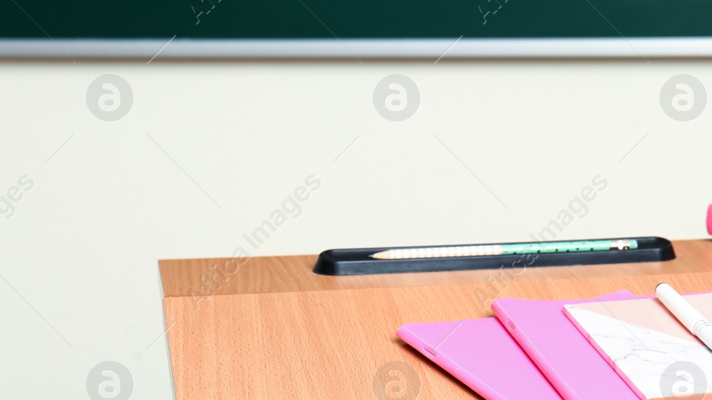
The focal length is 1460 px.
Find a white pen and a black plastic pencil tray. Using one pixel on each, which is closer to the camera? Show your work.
White pen: at (707, 333), depth: about 89.6 cm
Black plastic pencil tray: at (489, 261), depth: about 110.5 cm
Compare the depths: 89.6 < 110.5
Closer to the camera: white pen
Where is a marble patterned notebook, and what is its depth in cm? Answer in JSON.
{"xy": [684, 355], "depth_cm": 88.0}
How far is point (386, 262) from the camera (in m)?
1.085
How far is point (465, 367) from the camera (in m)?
0.867
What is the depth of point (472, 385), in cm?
85.0
